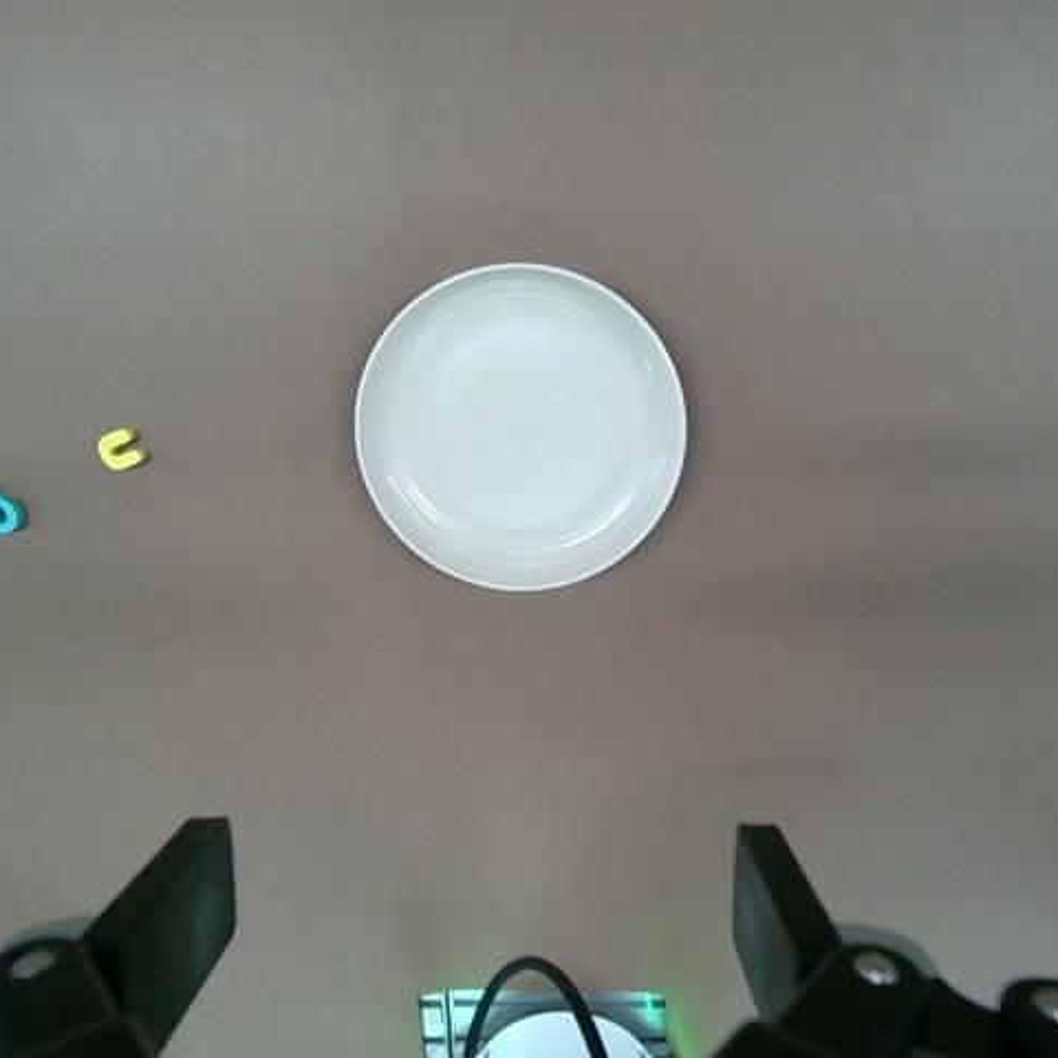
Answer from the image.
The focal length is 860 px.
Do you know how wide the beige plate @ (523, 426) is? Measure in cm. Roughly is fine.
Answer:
20 centimeters
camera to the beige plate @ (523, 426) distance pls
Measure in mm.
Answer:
530 millimeters
